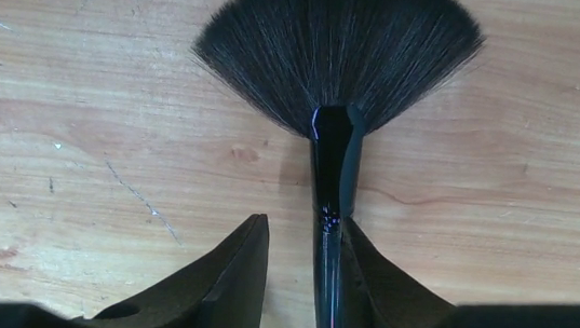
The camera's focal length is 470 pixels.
Input: Quick one: depth of the point at (x=530, y=203)?
Options: 4.0 inches | 6.4 inches
Output: 6.4 inches
Input: Pick the farther one: the point at (x=353, y=103) or the point at (x=399, y=255).
Options: the point at (x=353, y=103) | the point at (x=399, y=255)
Output: the point at (x=399, y=255)
Input: I want to know how far the point at (x=64, y=113) is from the camera.
Options: 12.2 inches | 6.2 inches
Output: 6.2 inches
Input: What's the distance between the point at (x=163, y=24) and the point at (x=399, y=255)?
Options: 2.2 inches | 4.6 inches | 9.9 inches | 21.1 inches
Output: 4.6 inches
Input: Check: the point at (x=163, y=24) nearer than 2.6 inches to camera?
Options: No | Yes
Output: No
Input: Range to the point at (x=186, y=115)?
Options: 12.0 inches | 1.6 inches | 3.1 inches | 6.1 inches
Output: 6.1 inches
Input: Distance of the point at (x=495, y=113) from the lens?
Options: 5.8 inches | 3.3 inches
Output: 5.8 inches
Input: How far does the point at (x=495, y=113) sit from the point at (x=186, y=115)?
Options: 4.0 inches | 2.6 inches
Output: 4.0 inches
